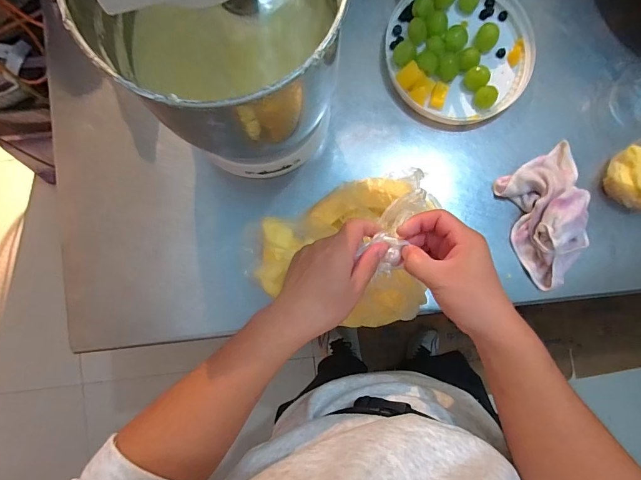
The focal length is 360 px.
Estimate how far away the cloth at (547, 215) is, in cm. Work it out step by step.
Endpoints: (516, 170), (563, 282)
Physical size ≈ 16.5 cm
Size in the image = √((563 − 516)² + (282 − 170)²) = 121 px
Distance from the camera = focal length × physical size / size in the image = 360 × 16.5 / 121 = 49.1 cm
